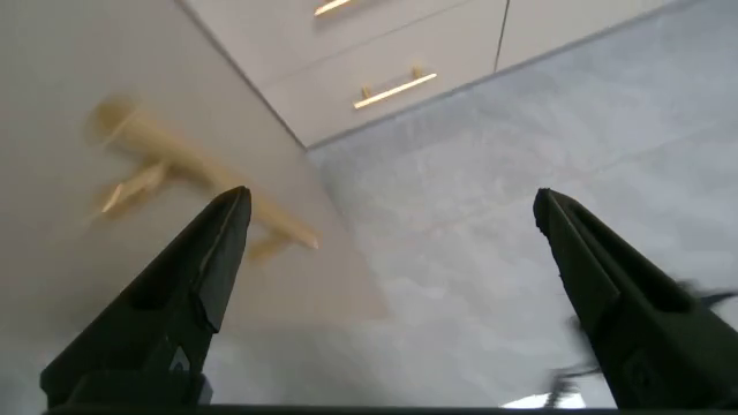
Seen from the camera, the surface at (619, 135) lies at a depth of 0.806 meters.
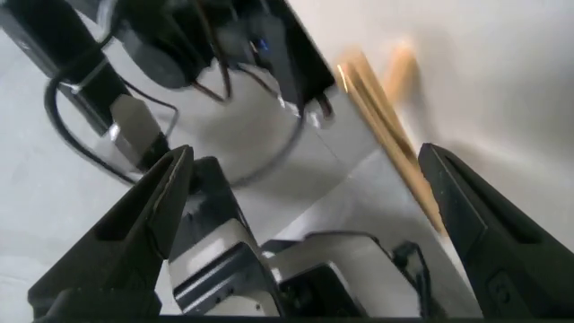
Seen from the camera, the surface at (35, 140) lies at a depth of 0.591 meters.
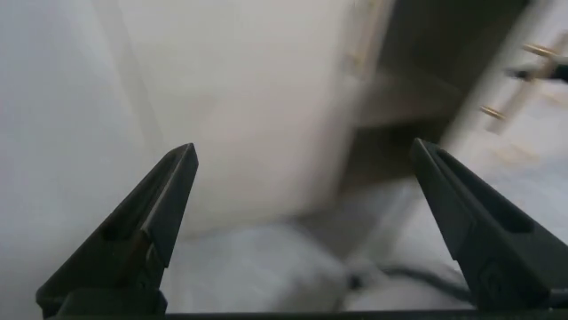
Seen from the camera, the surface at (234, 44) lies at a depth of 0.406 meters.
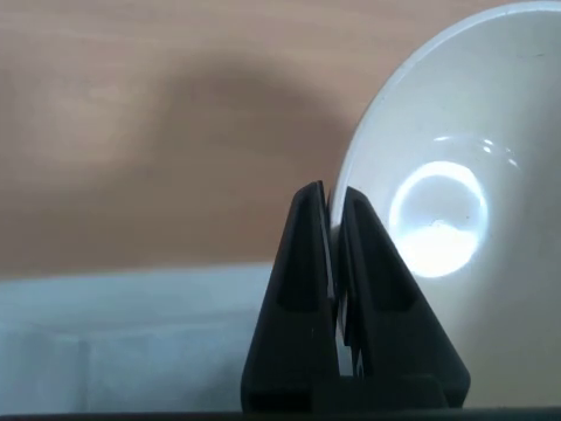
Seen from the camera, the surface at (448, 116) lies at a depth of 0.142 meters.
